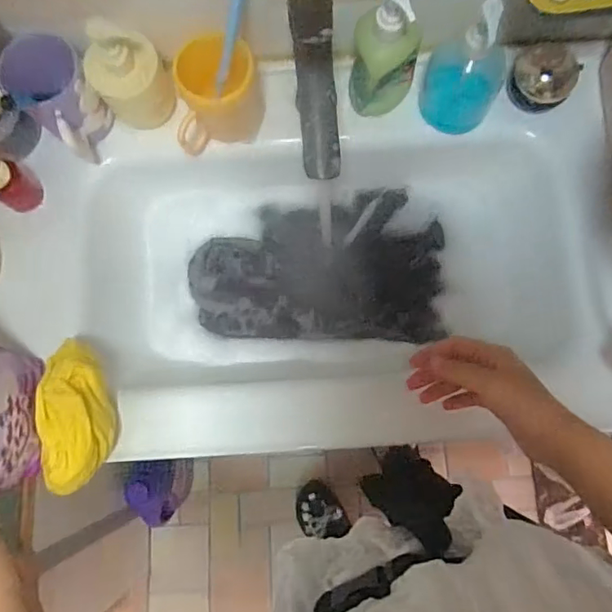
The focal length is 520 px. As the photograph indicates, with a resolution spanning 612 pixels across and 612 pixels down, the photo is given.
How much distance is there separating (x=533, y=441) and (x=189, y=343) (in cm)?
43.4

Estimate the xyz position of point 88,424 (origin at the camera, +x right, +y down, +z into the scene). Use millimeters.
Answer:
(-219, 119, 539)

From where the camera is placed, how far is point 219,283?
69.2cm

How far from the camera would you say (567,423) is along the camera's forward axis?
0.381m

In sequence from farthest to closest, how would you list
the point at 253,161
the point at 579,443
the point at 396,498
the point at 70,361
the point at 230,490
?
the point at 230,490
the point at 396,498
the point at 253,161
the point at 70,361
the point at 579,443

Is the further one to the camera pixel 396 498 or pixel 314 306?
pixel 396 498

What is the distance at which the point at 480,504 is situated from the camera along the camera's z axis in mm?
422

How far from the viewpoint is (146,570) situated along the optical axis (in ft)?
4.511

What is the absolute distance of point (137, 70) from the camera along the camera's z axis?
0.580m

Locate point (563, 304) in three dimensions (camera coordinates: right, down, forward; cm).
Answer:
(31.9, -0.2, 63.6)

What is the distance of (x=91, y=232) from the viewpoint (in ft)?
2.206

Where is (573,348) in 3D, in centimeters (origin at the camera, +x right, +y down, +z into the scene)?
(32.3, 5.2, 62.1)

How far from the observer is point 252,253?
0.707 m

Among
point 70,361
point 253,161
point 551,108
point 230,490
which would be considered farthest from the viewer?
point 230,490

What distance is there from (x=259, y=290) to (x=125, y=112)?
0.874 feet

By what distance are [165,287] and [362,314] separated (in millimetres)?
270

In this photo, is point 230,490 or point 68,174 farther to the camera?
point 230,490

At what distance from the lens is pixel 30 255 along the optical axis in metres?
0.652

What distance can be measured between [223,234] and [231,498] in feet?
3.033

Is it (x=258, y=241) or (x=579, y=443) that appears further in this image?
(x=258, y=241)

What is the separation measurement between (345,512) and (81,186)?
0.955 metres

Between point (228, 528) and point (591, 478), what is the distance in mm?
1203

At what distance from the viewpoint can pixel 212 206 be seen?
731 millimetres
